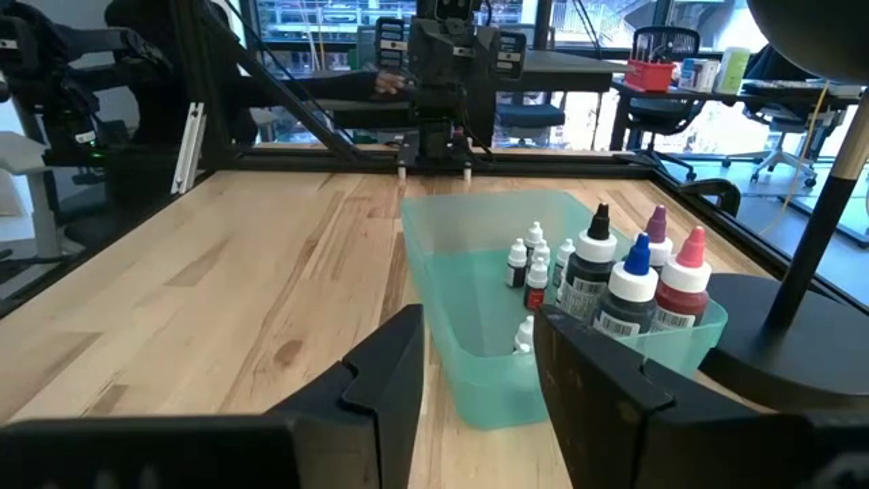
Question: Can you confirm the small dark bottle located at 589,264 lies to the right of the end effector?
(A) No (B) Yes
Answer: (B)

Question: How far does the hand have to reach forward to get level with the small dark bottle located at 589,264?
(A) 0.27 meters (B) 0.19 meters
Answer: (B)

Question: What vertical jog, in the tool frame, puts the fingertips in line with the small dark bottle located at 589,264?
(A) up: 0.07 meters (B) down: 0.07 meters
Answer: (B)

